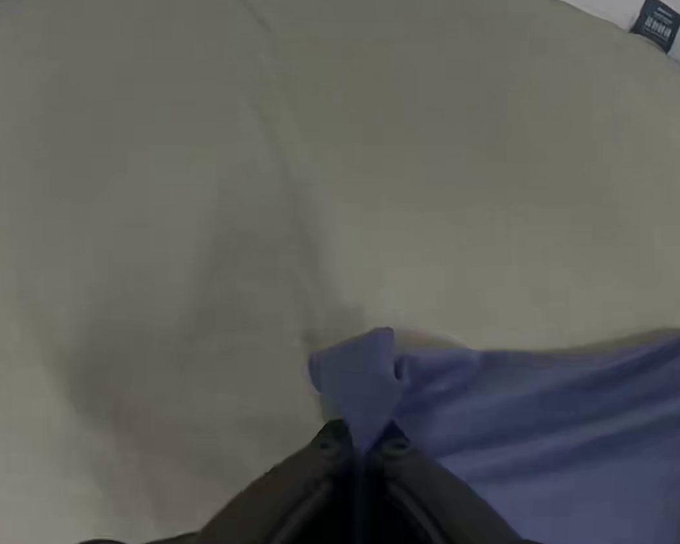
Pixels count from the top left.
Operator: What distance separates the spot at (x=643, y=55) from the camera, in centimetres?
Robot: Around 45.5 centimetres.
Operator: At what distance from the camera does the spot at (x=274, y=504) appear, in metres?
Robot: Close to 0.068 metres.
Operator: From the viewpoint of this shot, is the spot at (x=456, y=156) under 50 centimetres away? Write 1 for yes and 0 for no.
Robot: 1
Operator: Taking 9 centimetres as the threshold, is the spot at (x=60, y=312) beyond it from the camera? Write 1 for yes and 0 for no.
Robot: 1
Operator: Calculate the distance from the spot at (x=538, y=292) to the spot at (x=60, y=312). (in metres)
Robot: Estimated: 0.224 metres.
